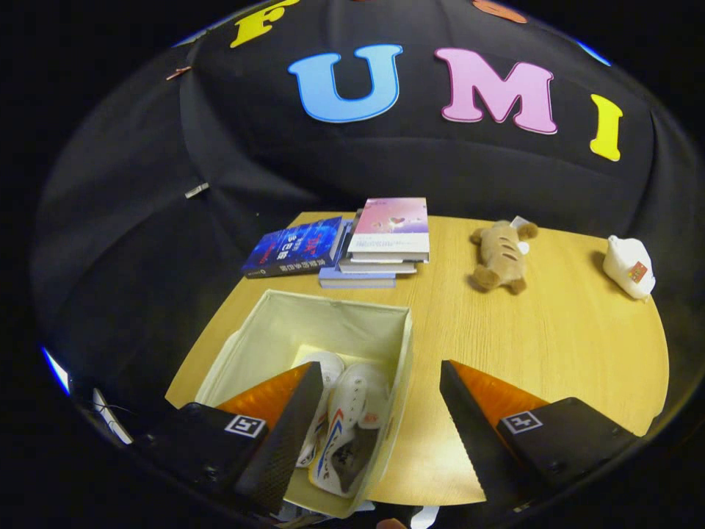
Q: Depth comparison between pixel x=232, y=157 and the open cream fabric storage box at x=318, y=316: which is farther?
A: Pixel x=232, y=157.
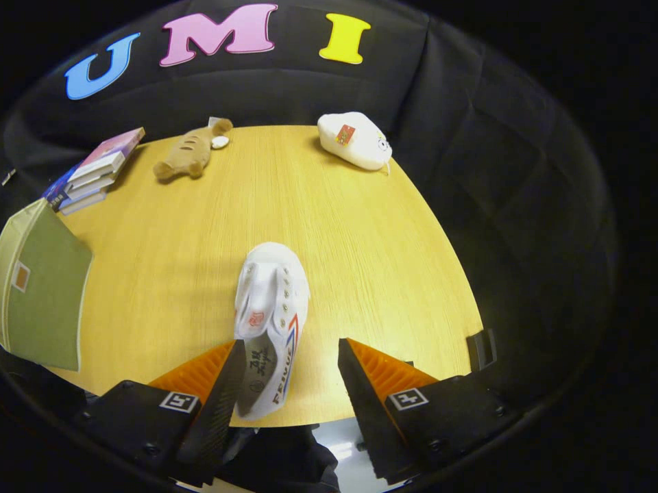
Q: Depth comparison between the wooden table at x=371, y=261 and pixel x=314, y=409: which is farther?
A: The wooden table at x=371, y=261.
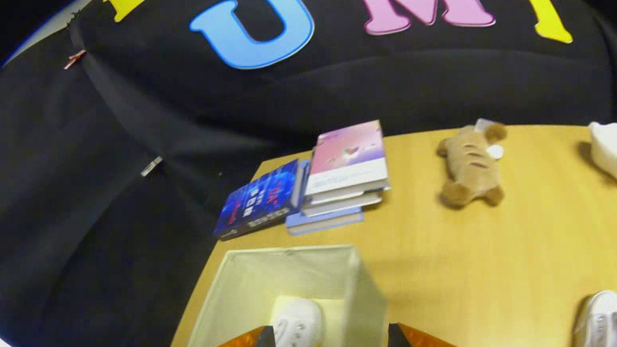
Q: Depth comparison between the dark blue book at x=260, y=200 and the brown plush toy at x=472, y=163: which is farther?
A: The dark blue book.
